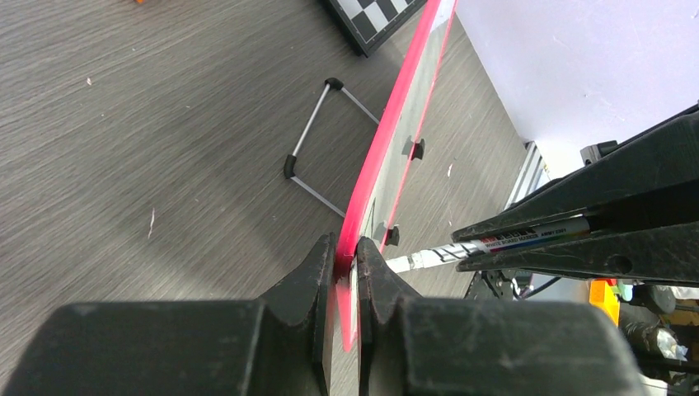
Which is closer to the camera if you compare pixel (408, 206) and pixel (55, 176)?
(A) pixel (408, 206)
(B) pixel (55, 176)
B
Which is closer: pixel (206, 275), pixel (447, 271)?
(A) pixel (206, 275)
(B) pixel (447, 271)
A
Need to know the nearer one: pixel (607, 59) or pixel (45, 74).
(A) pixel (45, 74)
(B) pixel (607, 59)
A
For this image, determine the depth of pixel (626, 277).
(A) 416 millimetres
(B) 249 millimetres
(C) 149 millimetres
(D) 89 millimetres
C
